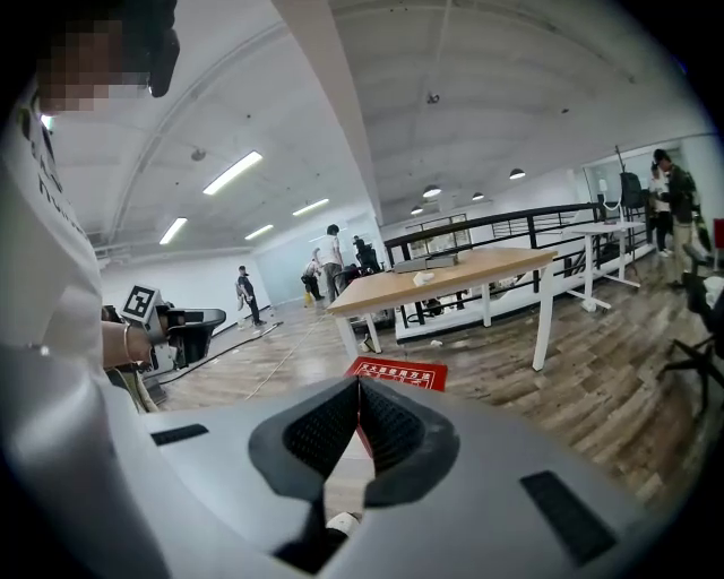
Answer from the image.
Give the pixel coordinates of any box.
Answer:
x=396, y=372
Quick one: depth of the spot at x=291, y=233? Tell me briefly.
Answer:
The spot at x=291, y=233 lies at roughly 5.6 meters from the camera.
